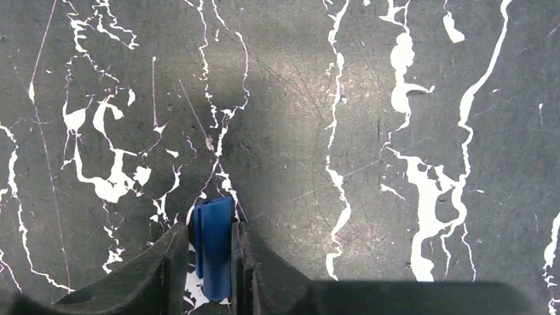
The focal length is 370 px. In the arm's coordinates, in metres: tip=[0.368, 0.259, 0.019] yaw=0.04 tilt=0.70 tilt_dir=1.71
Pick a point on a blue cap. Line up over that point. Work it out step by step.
Blue cap: at (214, 246)
Going straight down, the gripper lands at: (209, 230)
Offset right in the picture ≈ 0.002 m
Offset up in the picture ≈ -0.005 m
Picture right, in the arm's axes = (cos(yaw), sin(yaw)) = (cos(0.04), sin(0.04)) = (0.999, 0.040)
Picture up, in the arm's axes = (-sin(yaw), cos(yaw)) = (-0.040, 0.999)
Move = offset right × picture right + offset up × picture up = 0.002 × (0.999, 0.040) + (-0.005) × (-0.040, 0.999) = (0.002, -0.005) m
Goal = tip + move = (0.368, 0.259) + (0.002, -0.005) = (0.370, 0.254) m
Length of the move = √(0.002² + (-0.005)²) = 0.005 m
Lined up to begin with (within 0.02 m)? 0.005 < 0.02, so yes
